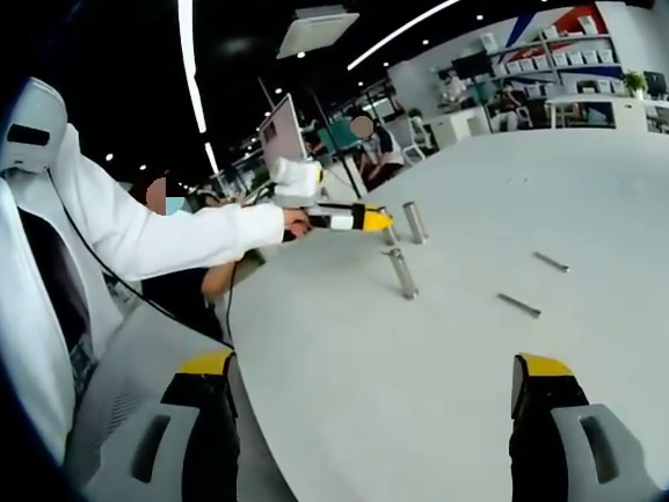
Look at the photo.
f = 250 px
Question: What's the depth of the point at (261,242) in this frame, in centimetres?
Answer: 35.7 centimetres

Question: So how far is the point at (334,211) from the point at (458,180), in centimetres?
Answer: 35.2 centimetres

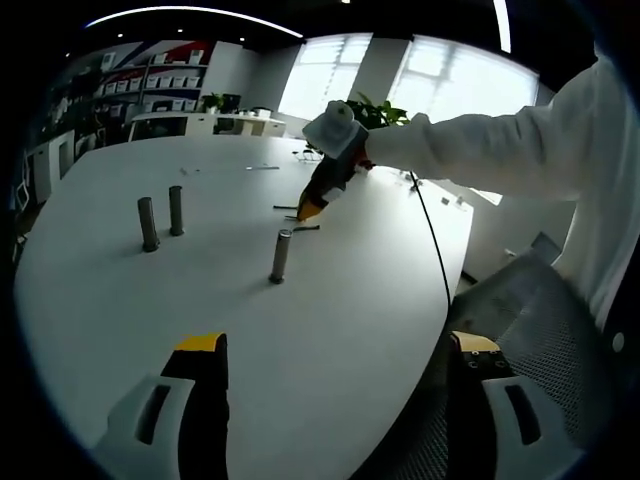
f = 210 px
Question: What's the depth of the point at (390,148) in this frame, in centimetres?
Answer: 25.7 centimetres

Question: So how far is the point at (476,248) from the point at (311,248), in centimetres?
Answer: 237.1 centimetres

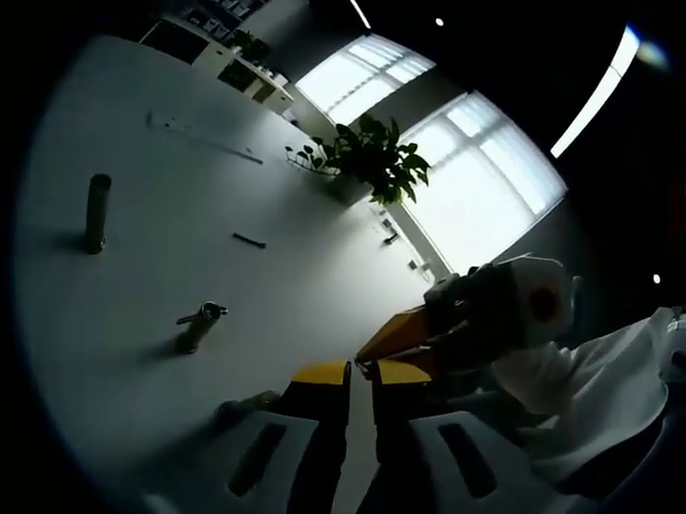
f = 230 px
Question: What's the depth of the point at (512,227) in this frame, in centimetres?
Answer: 203.2 centimetres

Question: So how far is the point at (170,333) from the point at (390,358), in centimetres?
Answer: 16.6 centimetres

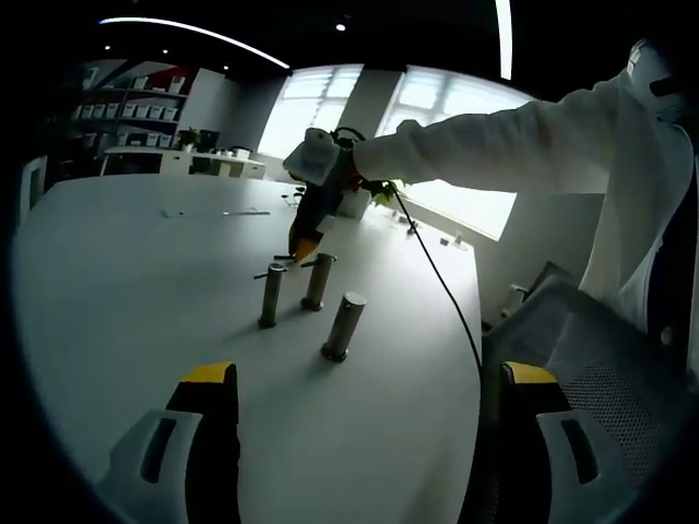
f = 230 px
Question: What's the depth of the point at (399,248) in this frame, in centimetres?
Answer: 70.9 centimetres

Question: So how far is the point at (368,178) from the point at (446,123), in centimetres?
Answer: 13.8 centimetres

